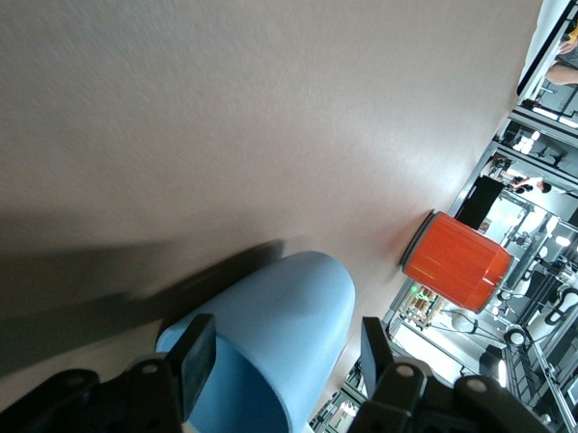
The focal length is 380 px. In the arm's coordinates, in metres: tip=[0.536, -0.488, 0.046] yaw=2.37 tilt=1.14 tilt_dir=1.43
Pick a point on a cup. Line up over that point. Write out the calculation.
Cup: at (281, 318)
Where the gripper would land: (281, 341)
Gap right in the picture ~ 0.008 m
Gap up in the picture ~ -0.002 m
Picture right, in the arm's axes = (cos(yaw), sin(yaw)) = (cos(2.37), sin(2.37)) = (-0.717, 0.697)
Picture up, in the arm's axes = (-sin(yaw), cos(yaw)) = (-0.697, -0.717)
Move = gap right * picture right + gap up * picture up = 0.008 * (-0.717, 0.697) + (-0.002) * (-0.697, -0.717) = (-0.004, 0.007) m
New position = tip + move = (0.536, -0.488) + (-0.004, 0.007) = (0.532, -0.481) m
Distance to move = sqrt((-0.004)**2 + 0.007**2) = 0.008 m
Lined up to begin with (within 0.02 m)? 0.008 < 0.02, so yes
